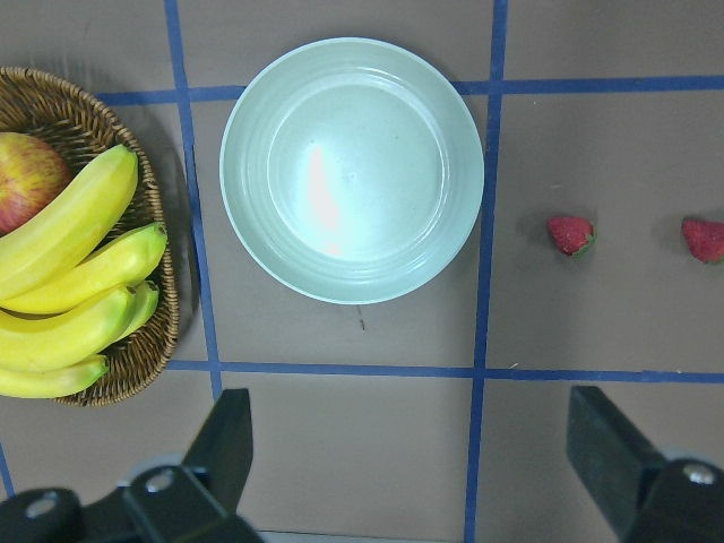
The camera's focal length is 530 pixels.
Question: Of the right or left border of the picture, which does the red strawberry at column 571, row 232 sit away from?
Answer: Left

Question: To slide the red strawberry at column 571, row 232 away from the centre of the photo, which side of it should I push, left or right?
Answer: Left

